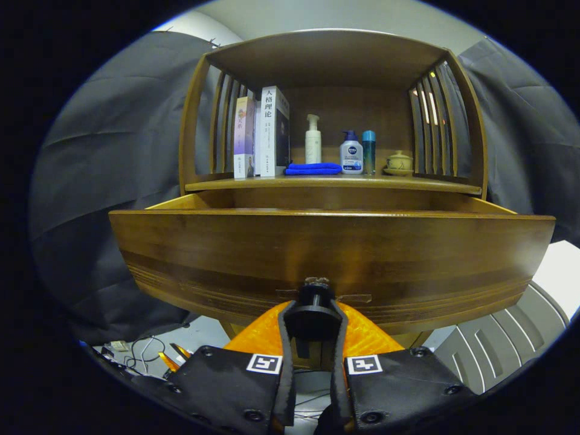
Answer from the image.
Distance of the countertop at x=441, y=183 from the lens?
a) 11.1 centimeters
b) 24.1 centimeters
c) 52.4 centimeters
b

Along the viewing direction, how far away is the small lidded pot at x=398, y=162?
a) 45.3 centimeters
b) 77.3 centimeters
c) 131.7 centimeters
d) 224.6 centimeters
a

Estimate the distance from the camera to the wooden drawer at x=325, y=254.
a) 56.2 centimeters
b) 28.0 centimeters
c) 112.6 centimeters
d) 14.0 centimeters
d

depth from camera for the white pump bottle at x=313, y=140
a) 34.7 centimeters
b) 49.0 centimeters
b

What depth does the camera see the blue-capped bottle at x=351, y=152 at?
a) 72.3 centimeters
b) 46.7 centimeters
b

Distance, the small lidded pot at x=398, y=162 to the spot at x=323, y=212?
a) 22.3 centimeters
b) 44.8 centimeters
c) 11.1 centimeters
b

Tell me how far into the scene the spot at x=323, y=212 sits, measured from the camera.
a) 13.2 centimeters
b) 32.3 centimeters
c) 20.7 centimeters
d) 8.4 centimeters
a

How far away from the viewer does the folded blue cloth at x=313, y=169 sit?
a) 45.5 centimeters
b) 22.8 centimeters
a

